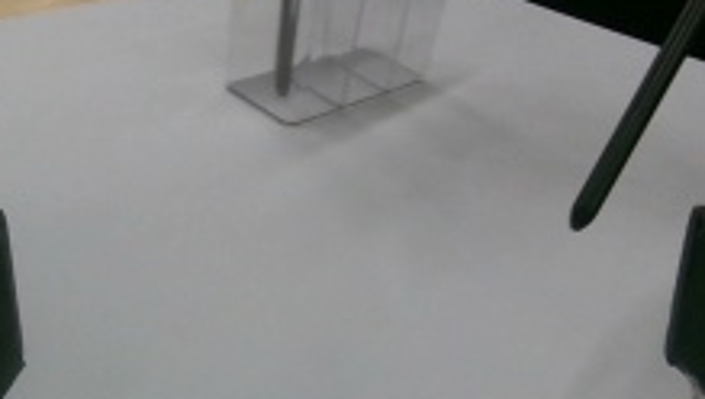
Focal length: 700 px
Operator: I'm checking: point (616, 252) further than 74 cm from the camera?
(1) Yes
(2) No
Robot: (2) No
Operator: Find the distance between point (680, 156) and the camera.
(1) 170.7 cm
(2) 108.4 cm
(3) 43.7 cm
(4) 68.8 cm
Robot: (3) 43.7 cm
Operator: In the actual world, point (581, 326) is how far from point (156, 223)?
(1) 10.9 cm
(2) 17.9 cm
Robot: (2) 17.9 cm
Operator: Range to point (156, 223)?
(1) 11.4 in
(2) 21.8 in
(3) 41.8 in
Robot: (1) 11.4 in
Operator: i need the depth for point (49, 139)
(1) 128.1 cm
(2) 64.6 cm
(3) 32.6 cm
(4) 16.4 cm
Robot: (3) 32.6 cm
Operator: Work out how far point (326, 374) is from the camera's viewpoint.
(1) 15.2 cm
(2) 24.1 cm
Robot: (2) 24.1 cm
